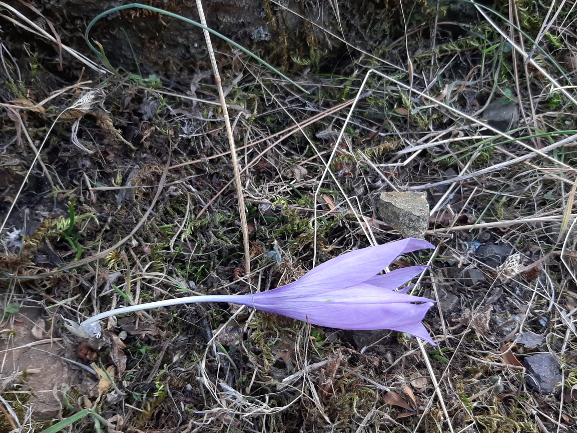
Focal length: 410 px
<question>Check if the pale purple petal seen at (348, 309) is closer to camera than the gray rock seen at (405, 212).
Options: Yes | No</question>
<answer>Yes</answer>
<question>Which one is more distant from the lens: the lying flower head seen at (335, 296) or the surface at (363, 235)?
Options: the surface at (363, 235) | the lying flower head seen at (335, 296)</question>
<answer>the surface at (363, 235)</answer>
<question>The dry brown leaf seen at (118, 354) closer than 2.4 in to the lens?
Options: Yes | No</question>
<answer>No</answer>
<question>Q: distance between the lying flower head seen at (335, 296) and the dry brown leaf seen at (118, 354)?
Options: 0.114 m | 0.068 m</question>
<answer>0.068 m</answer>
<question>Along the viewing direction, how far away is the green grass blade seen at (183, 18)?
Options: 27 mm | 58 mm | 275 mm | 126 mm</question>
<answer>126 mm</answer>
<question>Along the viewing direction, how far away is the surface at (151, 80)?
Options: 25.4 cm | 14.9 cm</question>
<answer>14.9 cm</answer>
